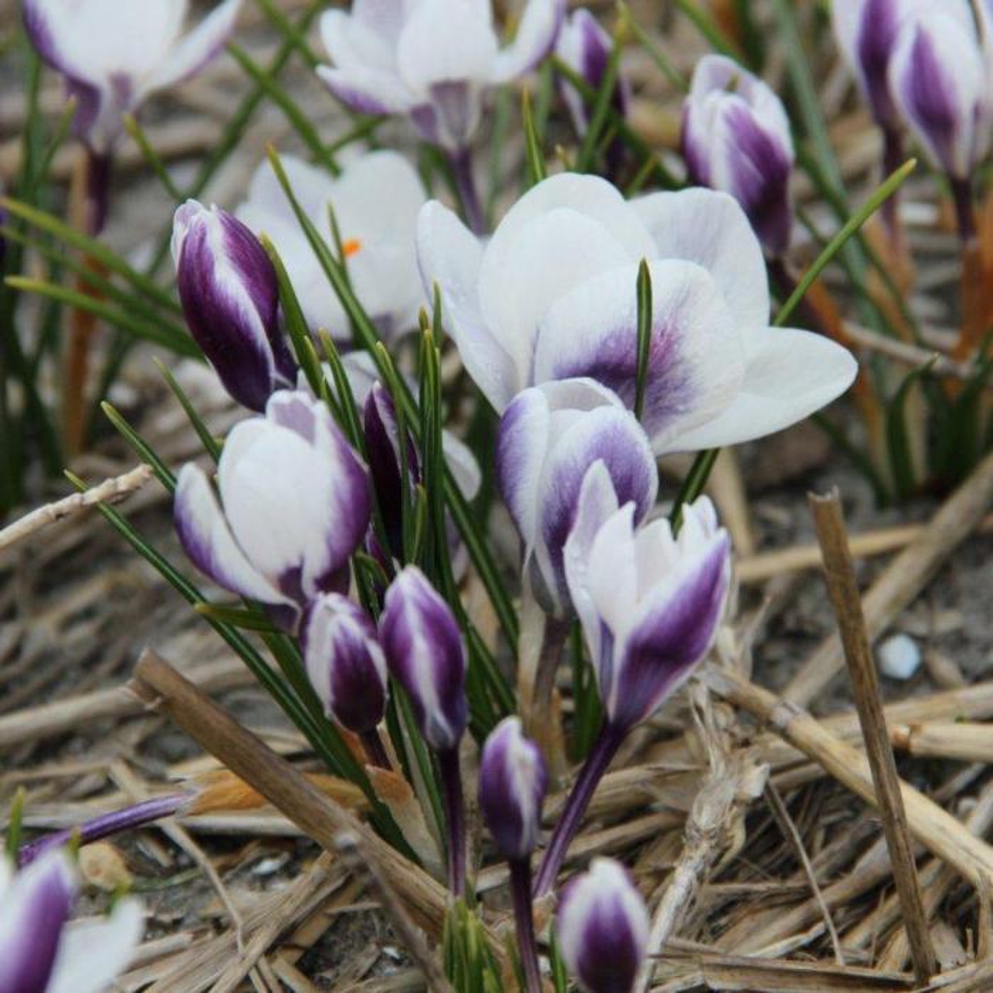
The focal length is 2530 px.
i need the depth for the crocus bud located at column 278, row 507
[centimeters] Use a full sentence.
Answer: The depth of the crocus bud located at column 278, row 507 is 32.5 cm.
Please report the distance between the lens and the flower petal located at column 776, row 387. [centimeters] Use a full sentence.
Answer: The distance from the camera to the flower petal located at column 776, row 387 is 36.3 cm.
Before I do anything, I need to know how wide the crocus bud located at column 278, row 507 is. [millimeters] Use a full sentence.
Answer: The width of the crocus bud located at column 278, row 507 is 27 mm.
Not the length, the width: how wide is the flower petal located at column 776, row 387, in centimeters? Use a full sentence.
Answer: The estimated width of the flower petal located at column 776, row 387 is 1.5 cm.
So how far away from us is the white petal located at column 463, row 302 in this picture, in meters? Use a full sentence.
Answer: Measured from the camera, the white petal located at column 463, row 302 is 0.366 m away.
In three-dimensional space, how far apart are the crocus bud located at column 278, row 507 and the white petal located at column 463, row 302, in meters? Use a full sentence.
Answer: The actual distance between the crocus bud located at column 278, row 507 and the white petal located at column 463, row 302 is close to 0.055 m.
